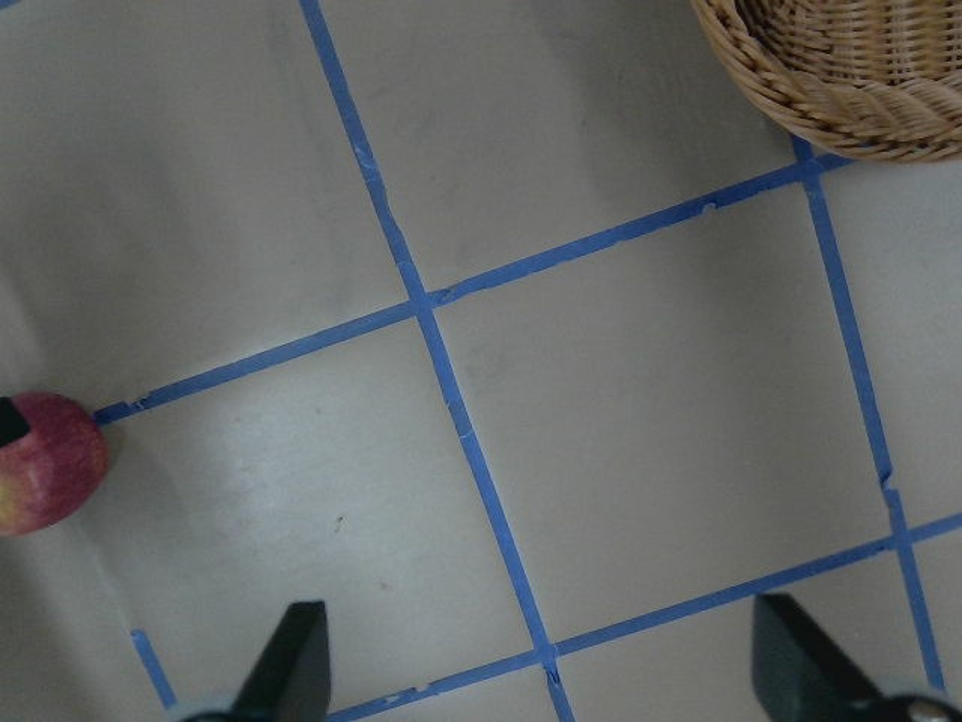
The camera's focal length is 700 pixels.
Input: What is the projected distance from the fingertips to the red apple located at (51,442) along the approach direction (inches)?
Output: 8.5 inches
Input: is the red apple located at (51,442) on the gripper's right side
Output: no
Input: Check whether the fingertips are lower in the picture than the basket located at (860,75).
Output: yes
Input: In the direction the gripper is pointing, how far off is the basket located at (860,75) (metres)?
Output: 0.244 metres
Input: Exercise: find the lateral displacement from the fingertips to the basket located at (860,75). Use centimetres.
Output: 19.3 centimetres to the right
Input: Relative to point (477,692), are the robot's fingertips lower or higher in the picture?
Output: higher
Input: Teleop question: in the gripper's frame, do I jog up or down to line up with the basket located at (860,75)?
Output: up
